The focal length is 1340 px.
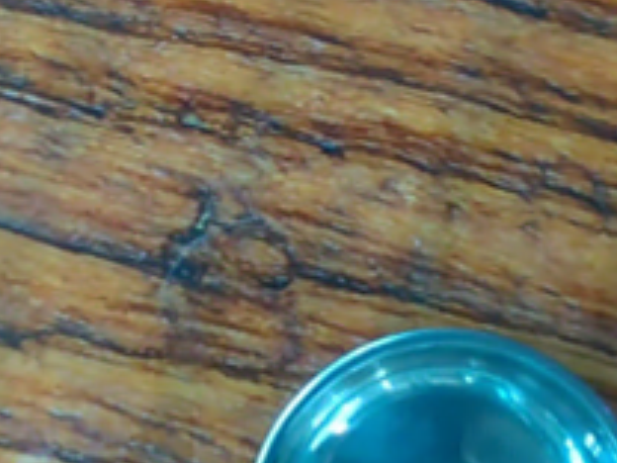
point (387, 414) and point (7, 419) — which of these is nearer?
point (387, 414)

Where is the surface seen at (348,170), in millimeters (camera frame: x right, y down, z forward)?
(8, -12, 273)

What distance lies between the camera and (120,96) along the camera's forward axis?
271 millimetres

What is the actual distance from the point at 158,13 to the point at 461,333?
88 millimetres

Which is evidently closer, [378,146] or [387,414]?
[387,414]

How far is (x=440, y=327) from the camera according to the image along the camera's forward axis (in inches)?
9.96

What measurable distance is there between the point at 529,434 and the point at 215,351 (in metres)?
0.07

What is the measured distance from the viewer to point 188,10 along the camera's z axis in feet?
0.89

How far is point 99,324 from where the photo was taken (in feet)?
0.90

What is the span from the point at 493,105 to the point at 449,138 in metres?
0.01

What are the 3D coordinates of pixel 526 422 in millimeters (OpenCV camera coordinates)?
(40, 35, 250)

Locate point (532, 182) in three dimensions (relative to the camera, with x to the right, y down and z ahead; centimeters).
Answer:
(4.6, -1.0, 27.4)

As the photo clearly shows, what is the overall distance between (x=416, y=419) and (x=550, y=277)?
4.6cm

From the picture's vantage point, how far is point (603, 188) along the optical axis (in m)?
0.27

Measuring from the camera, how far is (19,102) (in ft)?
0.89

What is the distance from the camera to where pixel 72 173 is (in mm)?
272

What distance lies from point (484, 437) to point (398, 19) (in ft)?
0.28

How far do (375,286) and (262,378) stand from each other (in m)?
0.03

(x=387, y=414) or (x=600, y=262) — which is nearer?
(x=387, y=414)

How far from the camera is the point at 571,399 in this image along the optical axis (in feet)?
0.81

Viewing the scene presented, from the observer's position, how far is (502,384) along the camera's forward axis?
0.817 ft
